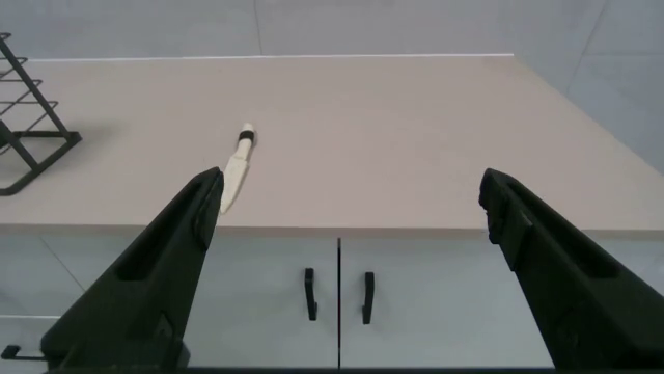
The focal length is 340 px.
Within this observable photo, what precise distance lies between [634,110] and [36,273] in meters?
1.424

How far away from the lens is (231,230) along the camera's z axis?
1.303ft

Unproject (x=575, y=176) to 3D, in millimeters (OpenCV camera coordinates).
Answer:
(337, -15, 456)

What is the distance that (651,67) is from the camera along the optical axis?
0.869 m

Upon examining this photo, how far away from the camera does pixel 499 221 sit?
11.0cm

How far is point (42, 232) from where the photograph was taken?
40.4 centimetres

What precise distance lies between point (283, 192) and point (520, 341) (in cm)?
49.6

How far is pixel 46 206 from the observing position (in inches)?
16.72

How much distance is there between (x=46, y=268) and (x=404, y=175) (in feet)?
1.720

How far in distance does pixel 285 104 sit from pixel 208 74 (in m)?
0.245

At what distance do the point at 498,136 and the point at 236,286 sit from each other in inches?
18.31

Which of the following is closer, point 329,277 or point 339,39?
point 329,277

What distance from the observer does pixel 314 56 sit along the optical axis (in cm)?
82.7

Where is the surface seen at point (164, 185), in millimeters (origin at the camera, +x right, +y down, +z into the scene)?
(-221, -2, 451)

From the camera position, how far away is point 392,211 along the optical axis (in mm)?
408

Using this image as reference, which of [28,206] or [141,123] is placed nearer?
[28,206]

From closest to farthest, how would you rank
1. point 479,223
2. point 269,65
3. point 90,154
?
point 479,223
point 90,154
point 269,65

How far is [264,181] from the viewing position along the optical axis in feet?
1.489

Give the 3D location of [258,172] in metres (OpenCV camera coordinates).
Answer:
(-0.097, -0.020, 0.467)

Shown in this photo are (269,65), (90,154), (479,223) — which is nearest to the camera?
(479,223)

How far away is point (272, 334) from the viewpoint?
0.586m

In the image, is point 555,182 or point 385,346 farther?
point 385,346

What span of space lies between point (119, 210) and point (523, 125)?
621 millimetres
